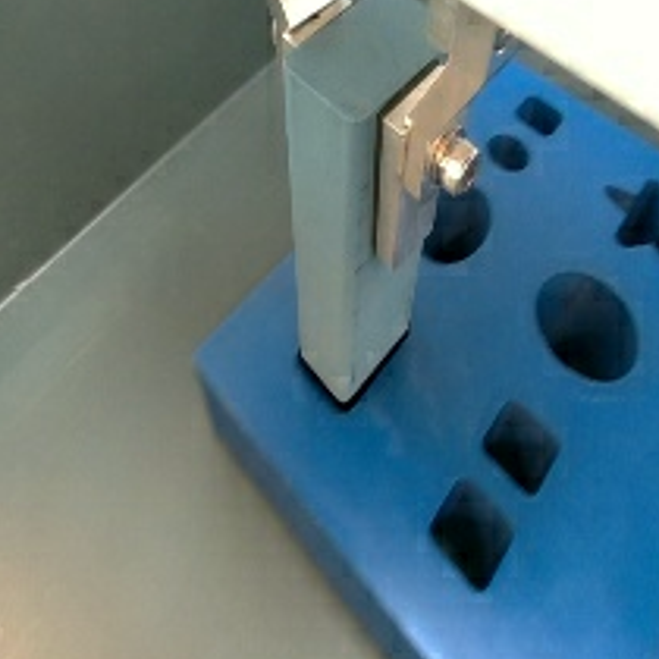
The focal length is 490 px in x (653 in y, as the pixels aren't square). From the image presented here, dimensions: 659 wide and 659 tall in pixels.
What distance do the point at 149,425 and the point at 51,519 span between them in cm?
4.9

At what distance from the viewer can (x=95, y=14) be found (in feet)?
0.86

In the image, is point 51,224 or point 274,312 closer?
point 274,312

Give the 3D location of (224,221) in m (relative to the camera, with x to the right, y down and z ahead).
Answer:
(-0.063, -0.049, 0.294)

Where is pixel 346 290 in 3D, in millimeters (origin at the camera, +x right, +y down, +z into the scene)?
(5, -9, 150)

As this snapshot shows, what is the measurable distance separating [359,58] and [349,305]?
5.8 centimetres

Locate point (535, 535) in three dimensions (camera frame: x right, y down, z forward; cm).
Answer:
(7.0, 5.2, 16.7)

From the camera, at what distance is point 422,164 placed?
4.48 inches

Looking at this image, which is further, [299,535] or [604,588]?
[299,535]

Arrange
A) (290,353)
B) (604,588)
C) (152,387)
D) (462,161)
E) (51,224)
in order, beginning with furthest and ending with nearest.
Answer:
(51,224), (152,387), (290,353), (604,588), (462,161)

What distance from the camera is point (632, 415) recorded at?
187 millimetres

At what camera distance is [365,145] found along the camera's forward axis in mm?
117

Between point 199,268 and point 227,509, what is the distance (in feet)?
0.35

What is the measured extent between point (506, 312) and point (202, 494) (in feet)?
0.48

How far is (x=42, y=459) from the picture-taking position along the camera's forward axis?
8.98 inches

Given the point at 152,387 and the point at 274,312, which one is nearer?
the point at 274,312

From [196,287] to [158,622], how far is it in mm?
128

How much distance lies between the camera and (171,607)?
7.95 inches

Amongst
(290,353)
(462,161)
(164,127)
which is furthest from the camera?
(164,127)

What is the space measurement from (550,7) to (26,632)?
23.5 centimetres

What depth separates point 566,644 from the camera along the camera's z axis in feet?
0.50

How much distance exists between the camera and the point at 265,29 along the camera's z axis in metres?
0.35

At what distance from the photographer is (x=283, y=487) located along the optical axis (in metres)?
0.18
